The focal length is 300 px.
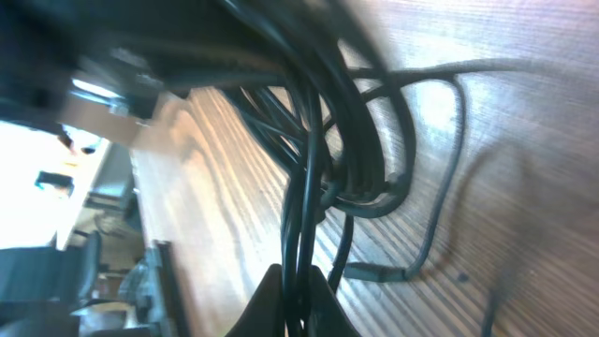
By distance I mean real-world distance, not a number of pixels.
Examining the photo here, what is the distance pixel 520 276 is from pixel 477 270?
17 millimetres

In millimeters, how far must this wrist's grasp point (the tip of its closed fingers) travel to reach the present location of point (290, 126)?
52

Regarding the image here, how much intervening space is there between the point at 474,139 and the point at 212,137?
0.309 m

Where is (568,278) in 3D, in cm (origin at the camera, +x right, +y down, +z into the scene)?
(10.7, 4.4, 11.9)

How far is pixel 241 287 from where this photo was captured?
266mm

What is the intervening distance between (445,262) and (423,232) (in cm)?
1.8

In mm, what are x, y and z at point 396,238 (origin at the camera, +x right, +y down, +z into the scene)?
(58, 41, 175)

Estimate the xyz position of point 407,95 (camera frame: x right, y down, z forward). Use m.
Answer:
(0.072, -0.047, 0.196)

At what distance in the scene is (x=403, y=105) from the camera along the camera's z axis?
195mm

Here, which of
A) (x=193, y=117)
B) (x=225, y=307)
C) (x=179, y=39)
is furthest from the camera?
(x=193, y=117)

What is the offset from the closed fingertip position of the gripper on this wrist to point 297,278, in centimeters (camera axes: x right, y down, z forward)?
(0.0, -0.5, -1.3)

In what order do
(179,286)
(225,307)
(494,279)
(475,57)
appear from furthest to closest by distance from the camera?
(179,286), (225,307), (475,57), (494,279)

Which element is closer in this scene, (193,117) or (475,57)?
(475,57)

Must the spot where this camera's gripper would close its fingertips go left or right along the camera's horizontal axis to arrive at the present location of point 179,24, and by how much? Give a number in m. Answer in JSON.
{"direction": "left", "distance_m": 0.029}

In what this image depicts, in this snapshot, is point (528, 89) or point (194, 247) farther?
point (194, 247)

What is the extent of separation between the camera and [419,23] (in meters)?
0.204

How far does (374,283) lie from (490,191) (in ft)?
0.263

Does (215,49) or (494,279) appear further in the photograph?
(494,279)

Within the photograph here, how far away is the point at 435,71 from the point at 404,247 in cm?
10.8

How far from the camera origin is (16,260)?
1.650m

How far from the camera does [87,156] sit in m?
1.639

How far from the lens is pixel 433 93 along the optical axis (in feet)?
0.599

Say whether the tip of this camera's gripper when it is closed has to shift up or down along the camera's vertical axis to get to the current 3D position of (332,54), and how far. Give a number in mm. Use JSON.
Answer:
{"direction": "up", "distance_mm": 68}

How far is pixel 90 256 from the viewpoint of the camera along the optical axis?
6.301 feet

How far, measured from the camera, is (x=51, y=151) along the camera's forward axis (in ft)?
5.147

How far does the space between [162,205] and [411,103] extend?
39.6 centimetres

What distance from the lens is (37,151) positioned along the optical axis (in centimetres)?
158.4
